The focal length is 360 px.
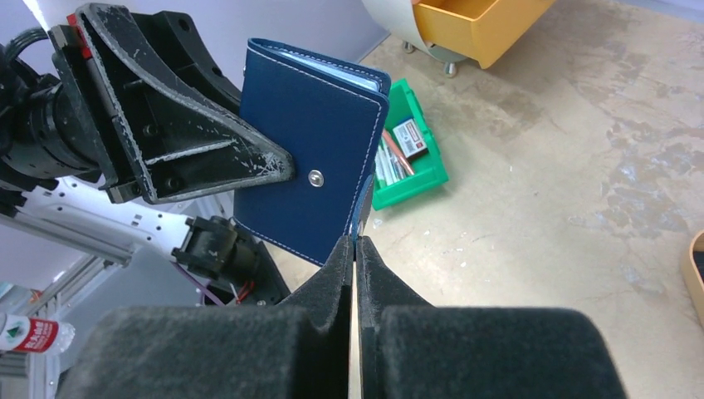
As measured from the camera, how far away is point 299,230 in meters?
0.196

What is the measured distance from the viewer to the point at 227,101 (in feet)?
0.655

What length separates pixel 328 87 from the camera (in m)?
0.158

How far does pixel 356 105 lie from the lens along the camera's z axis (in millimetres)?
157

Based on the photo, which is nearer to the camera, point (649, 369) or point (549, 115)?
point (649, 369)

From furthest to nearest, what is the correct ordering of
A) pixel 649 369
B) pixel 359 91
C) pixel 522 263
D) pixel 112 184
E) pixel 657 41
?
pixel 657 41 > pixel 522 263 > pixel 649 369 > pixel 112 184 > pixel 359 91

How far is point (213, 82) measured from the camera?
0.203m

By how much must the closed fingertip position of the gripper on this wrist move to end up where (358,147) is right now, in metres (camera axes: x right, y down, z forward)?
(0.001, -0.042, 0.015)

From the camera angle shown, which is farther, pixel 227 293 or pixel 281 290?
pixel 227 293

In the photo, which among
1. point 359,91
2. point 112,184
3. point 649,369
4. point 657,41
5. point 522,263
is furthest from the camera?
point 657,41

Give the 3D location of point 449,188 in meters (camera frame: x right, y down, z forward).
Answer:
(0.137, -0.026, 0.545)

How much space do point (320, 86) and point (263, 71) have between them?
0.029m

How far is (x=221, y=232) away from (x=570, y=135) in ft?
1.712

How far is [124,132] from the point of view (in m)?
0.182

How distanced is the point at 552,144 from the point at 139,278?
32.11 inches

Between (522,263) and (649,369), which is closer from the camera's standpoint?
(649,369)

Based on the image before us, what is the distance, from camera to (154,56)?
7.06 inches

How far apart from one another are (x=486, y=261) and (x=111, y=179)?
422 mm

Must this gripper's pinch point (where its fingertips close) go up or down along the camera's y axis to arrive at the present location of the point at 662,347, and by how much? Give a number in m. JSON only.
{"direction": "down", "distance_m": 0.128}

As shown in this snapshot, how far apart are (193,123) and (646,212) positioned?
0.487m

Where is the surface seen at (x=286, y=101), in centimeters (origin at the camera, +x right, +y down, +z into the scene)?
(-3.4, -4.8, 16.8)

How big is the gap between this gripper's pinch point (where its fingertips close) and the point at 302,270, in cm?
46.6

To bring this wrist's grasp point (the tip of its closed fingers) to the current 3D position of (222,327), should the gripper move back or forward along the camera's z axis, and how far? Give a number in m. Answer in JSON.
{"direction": "back", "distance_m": 0.116}

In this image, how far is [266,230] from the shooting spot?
0.668ft

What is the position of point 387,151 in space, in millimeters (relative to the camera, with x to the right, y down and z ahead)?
(48, -91, 613)

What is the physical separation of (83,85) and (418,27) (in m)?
0.472

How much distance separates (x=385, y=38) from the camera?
0.795 metres
